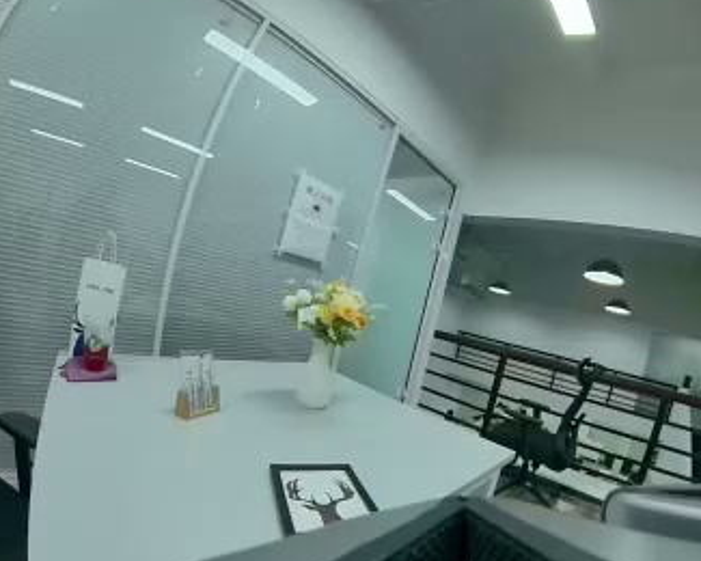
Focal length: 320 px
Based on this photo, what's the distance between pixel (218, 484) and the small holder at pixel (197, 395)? 1.0 feet
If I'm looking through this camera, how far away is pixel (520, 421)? 5.7 feet
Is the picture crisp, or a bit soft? It's a bit soft, with fine details such as small writing blurred.
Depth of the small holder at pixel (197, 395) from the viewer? 2.4 feet
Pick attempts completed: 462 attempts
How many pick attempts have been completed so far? 462 attempts have been completed so far.
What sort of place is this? An office
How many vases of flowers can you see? There is one vase of flowers.
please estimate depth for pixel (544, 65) 8.8 feet
